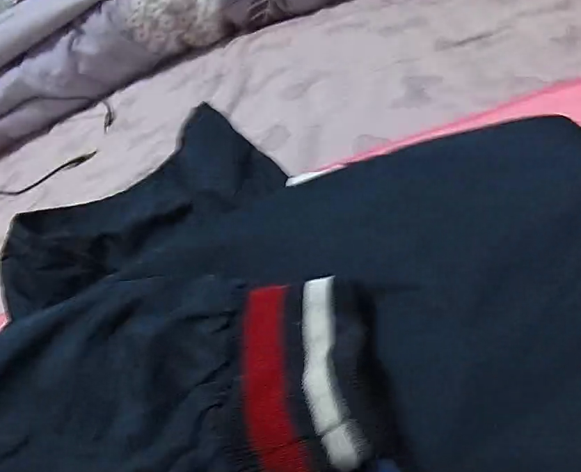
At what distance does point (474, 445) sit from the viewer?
128 mm

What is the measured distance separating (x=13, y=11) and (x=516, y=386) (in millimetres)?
863

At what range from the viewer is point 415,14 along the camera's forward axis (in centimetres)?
52.1

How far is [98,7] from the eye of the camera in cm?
66.7

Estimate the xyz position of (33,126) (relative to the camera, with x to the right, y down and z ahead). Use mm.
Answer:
(-395, -185, 736)

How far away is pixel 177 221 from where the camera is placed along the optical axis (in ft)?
0.99

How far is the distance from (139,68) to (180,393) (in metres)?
0.66

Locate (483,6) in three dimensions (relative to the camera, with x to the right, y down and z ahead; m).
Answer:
(0.196, -0.245, 0.482)

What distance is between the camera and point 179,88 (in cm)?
60.5

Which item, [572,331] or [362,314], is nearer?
[572,331]

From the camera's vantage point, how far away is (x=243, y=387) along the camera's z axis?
0.13m

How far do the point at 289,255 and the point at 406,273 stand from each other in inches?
1.91

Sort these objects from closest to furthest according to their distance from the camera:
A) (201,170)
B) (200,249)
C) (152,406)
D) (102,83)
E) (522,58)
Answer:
(152,406)
(200,249)
(201,170)
(522,58)
(102,83)

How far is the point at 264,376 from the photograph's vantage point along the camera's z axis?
13.4 centimetres

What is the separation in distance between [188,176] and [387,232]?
0.13m

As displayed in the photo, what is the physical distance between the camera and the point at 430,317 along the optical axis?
0.16 meters

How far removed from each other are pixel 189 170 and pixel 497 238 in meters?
0.17

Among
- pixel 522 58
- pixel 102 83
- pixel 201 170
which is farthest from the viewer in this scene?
pixel 102 83

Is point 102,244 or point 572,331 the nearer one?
point 572,331

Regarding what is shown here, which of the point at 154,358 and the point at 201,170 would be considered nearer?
the point at 154,358

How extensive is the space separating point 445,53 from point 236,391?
1.224 ft

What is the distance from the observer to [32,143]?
72.5 centimetres

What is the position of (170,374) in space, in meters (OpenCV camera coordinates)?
(-0.035, 0.040, 0.146)
